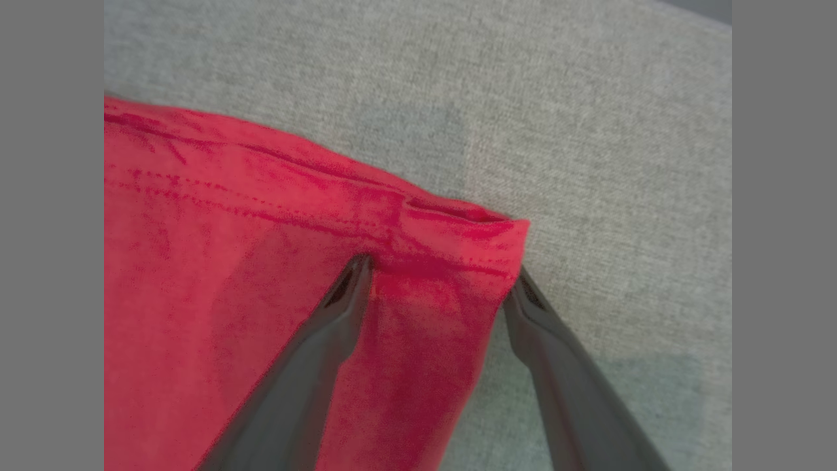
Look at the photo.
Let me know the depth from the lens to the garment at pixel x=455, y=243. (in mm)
Roughly 89 millimetres
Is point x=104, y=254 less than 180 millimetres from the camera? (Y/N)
Y
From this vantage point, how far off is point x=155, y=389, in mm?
Roughly 95 millimetres
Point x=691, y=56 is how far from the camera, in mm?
Roughly 90 millimetres
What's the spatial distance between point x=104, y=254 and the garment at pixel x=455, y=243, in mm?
Roughly 107 millimetres
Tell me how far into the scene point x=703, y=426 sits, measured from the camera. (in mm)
Roughly 94 millimetres
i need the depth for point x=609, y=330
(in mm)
Roughly 90 millimetres
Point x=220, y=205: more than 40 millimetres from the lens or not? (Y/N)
Y
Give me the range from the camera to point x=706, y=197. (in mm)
Roughly 88 millimetres
